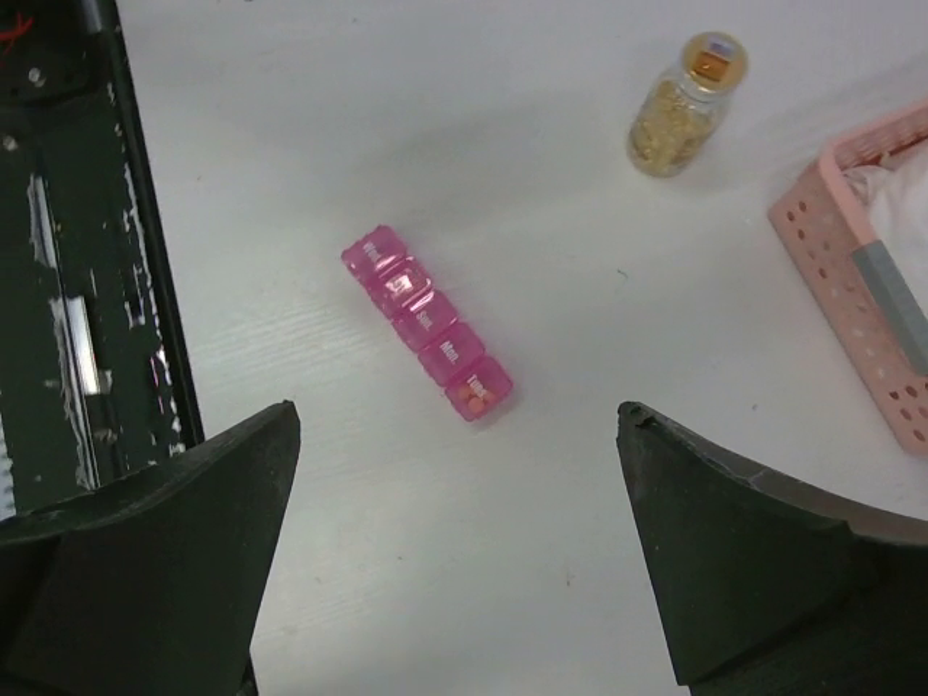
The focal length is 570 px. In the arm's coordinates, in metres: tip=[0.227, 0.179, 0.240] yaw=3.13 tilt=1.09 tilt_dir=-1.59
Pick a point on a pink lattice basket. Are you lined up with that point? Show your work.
Pink lattice basket: at (822, 225)
Spot straight below the gripper: (453, 444)
Gap right in the picture ≈ 0.232 m
Gap up in the picture ≈ 0.133 m
Picture right, in the arm's axes = (cos(yaw), sin(yaw)) = (cos(3.13), sin(3.13)) = (-1.000, 0.012)
Picture up, in the arm's axes = (-sin(yaw), cos(yaw)) = (-0.012, -1.000)
Move = gap right × picture right + gap up × picture up = 0.232 × (-1.000, 0.012) + 0.133 × (-0.012, -1.000) = (-0.234, -0.130) m
Goal = tip + move = (0.227, 0.179) + (-0.234, -0.130) = (-0.007, 0.049) m
Length of the move = √((-0.234)² + (-0.130)²) = 0.268 m
Lined up (within 0.02 m)? 0.268 ≥ 0.02, so no
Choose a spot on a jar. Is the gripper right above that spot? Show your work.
Jar: at (685, 108)
Spot straight below the gripper: (453, 444)
Gap right in the picture ≈ 0.140 m
Gap up in the picture ≈ 0.197 m
Picture right, in the arm's axes = (cos(yaw), sin(yaw)) = (cos(3.13), sin(3.13)) = (-1.000, 0.012)
Picture up, in the arm's axes = (-sin(yaw), cos(yaw)) = (-0.012, -1.000)
Move = gap right × picture right + gap up × picture up = 0.140 × (-1.000, 0.012) + 0.197 × (-0.012, -1.000) = (-0.142, -0.195) m
Goal = tip + move = (0.227, 0.179) + (-0.142, -0.195) = (0.085, -0.016) m
Length of the move = √((-0.142)² + (-0.195)²) = 0.241 m
Lined up (within 0.02 m)? 0.241 ≥ 0.02, so no
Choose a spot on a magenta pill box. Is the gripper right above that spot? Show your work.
Magenta pill box: at (450, 348)
Spot straight below the gripper: (453, 444)
Gap right in the picture ≈ -0.002 m
Gap up in the picture ≈ 0.060 m
Picture right, in the arm's axes = (cos(yaw), sin(yaw)) = (cos(3.13), sin(3.13)) = (-1.000, 0.012)
Picture up, in the arm's axes = (-sin(yaw), cos(yaw)) = (-0.012, -1.000)
Move = gap right × picture right + gap up × picture up = -0.002 × (-1.000, 0.012) + 0.060 × (-0.012, -1.000) = (0.001, -0.060) m
Goal = tip + move = (0.227, 0.179) + (0.001, -0.060) = (0.228, 0.119) m
Length of the move = √(0.001² + (-0.060)²) = 0.060 m
Lined up (within 0.02 m)? 0.060 ≥ 0.02, so no
